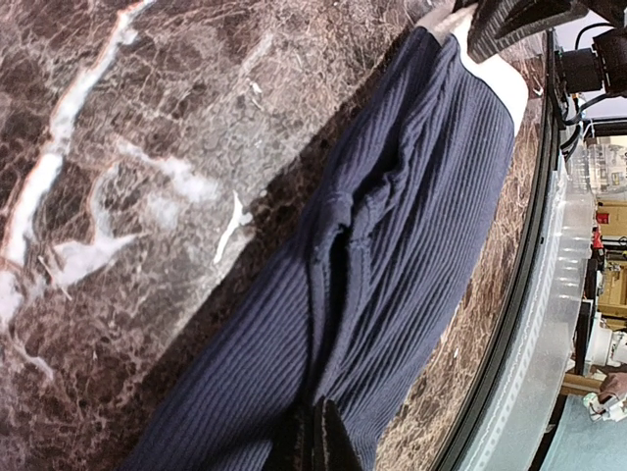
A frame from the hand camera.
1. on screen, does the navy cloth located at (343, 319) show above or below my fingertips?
In the photo, the navy cloth located at (343, 319) is above the fingertips.
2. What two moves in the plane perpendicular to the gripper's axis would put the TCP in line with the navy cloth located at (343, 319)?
Go 8 mm to the right and 31 mm up.
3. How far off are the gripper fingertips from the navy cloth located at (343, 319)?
Something like 33 mm.
